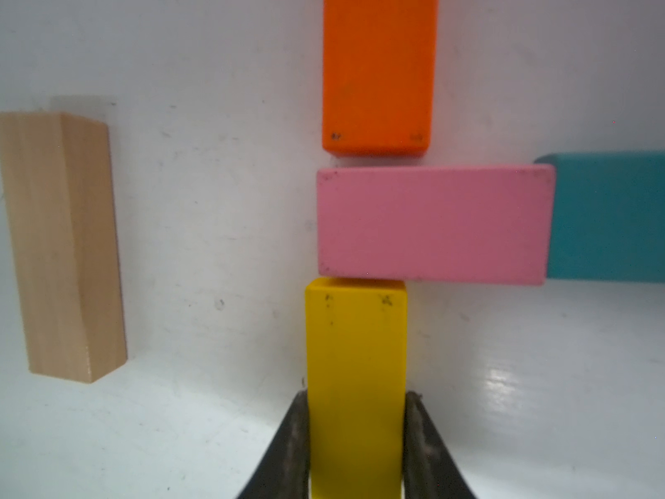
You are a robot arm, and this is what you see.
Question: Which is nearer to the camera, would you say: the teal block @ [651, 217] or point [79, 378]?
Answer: The teal block @ [651, 217] is closest.

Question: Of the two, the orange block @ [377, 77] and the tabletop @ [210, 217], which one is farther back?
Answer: That would be the tabletop.

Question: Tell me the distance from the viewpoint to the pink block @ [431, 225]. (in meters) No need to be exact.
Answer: It's 0.07 m away.

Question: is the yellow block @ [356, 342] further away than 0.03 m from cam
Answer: yes

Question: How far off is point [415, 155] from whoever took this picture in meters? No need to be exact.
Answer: Roughly 0.08 m from the viewpoint.

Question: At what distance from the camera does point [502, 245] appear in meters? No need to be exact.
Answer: 0.07 m.

